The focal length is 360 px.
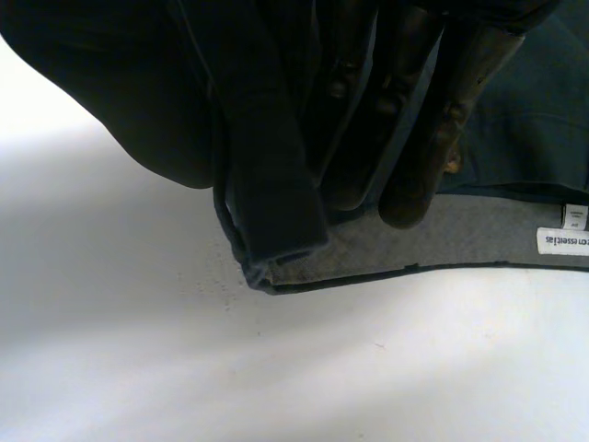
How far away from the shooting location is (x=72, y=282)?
0.280 meters

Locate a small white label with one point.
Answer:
[561,238]

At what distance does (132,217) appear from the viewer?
0.969 feet

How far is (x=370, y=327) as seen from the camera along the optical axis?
30.2cm

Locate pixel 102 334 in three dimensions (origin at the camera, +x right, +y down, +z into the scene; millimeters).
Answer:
(-144, 89, 275)

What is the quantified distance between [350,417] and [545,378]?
0.582ft

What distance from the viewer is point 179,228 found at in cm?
29.8

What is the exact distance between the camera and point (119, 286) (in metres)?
0.283

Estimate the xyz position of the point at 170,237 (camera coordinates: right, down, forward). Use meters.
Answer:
(-0.098, 0.016, 0.296)

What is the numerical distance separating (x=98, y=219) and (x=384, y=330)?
0.827 ft

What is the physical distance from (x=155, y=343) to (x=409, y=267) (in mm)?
217

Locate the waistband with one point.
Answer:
(442, 244)

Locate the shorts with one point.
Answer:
(266, 203)

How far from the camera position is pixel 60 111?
0.304 meters

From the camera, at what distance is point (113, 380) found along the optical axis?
0.271m

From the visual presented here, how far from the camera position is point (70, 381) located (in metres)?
0.267

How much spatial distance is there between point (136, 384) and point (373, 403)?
0.185 meters
